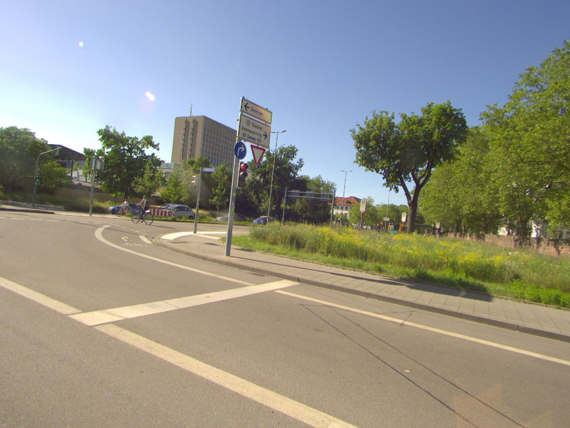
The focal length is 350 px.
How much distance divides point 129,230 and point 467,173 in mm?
37137

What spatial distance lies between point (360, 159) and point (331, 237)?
13.7 m

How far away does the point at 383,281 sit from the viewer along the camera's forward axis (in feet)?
34.6

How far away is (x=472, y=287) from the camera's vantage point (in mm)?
10453

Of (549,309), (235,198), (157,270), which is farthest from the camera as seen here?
(235,198)

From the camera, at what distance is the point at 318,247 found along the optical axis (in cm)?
1454

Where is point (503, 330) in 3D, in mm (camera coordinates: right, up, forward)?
(4340, -2240, 7176)

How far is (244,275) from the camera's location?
9.48 metres

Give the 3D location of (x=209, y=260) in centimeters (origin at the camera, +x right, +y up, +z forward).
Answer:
(-247, -146, 1131)

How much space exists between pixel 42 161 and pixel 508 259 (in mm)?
42859

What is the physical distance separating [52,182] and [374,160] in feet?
126

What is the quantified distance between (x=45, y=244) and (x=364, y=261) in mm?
10733

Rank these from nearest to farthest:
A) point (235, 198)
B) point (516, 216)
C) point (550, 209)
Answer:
point (550, 209) < point (516, 216) < point (235, 198)

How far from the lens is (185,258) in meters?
11.5

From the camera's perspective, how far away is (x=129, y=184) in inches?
1942

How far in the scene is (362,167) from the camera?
91.3ft

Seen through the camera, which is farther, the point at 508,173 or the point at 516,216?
the point at 516,216

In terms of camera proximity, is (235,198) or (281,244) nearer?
(281,244)

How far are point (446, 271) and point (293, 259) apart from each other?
16.8ft

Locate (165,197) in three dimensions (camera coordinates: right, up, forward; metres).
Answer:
(-25.26, 3.33, 72.85)

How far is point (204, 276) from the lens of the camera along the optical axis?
8.63 meters

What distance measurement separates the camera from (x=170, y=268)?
917 centimetres

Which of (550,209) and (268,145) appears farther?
(550,209)
